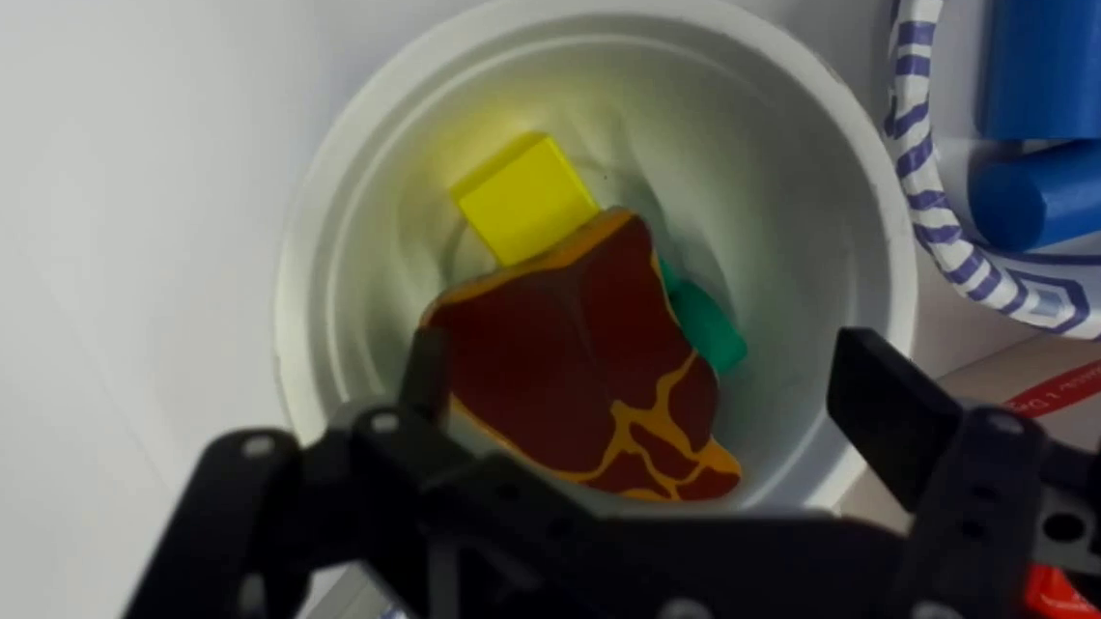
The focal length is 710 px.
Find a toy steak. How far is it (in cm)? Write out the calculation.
Pixel: (557, 359)
Edge pixels: (525, 260), (638, 499)
Size in the image = √((638 - 525)² + (499 - 260)²) = 264 px
True size ≈ 6.9 cm
Distance from the camera = focal length × true size / size in the image = 710 × 6.9 / 264 = 18.6 cm
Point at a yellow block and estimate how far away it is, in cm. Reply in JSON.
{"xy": [527, 199], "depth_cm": 19.0}
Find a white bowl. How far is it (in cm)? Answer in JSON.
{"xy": [770, 88], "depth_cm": 17.0}
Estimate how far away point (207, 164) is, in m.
0.210
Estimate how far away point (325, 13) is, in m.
0.207
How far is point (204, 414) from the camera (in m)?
0.223
